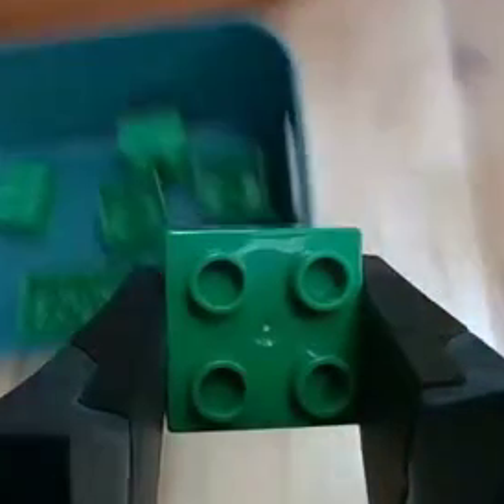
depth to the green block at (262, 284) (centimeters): 9
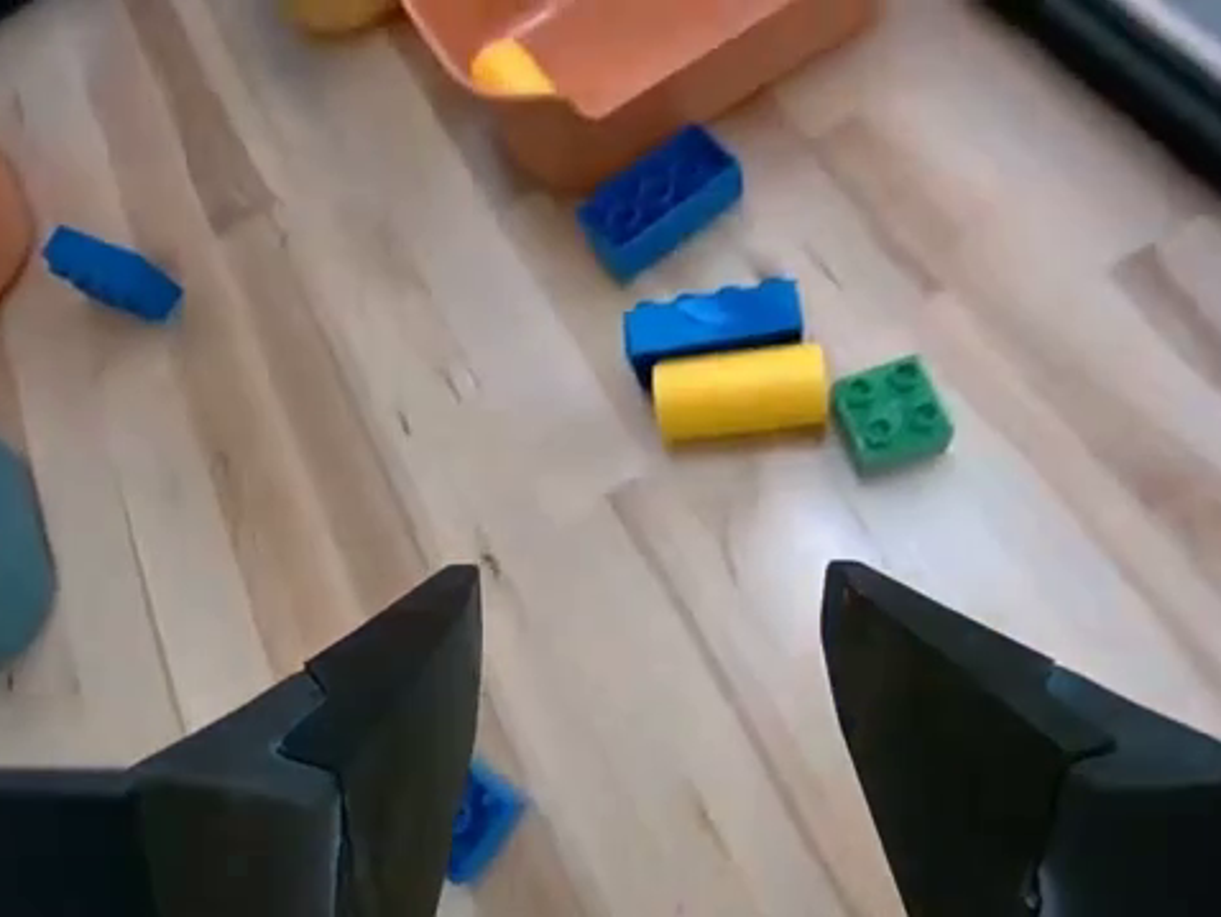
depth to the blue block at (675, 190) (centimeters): 34
